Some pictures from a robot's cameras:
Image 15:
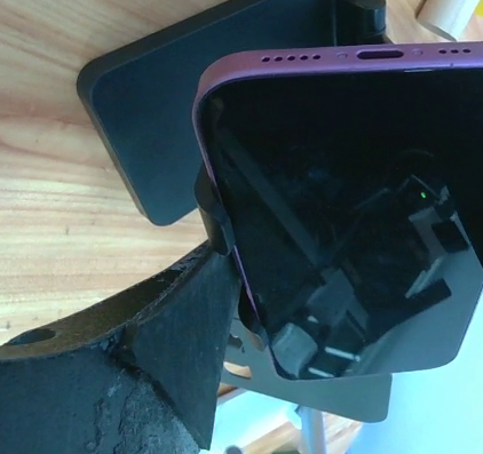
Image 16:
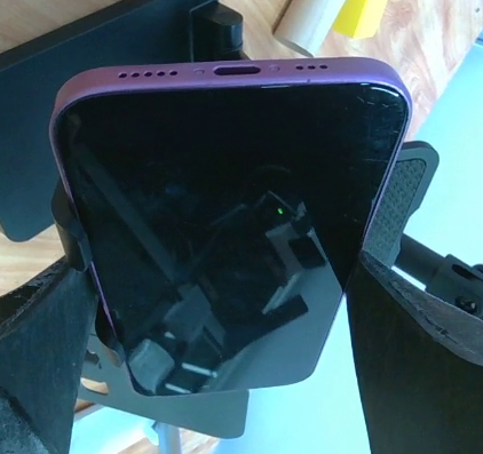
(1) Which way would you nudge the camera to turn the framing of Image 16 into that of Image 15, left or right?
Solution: left
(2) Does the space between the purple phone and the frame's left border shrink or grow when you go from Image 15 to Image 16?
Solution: shrink
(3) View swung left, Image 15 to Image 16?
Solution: no
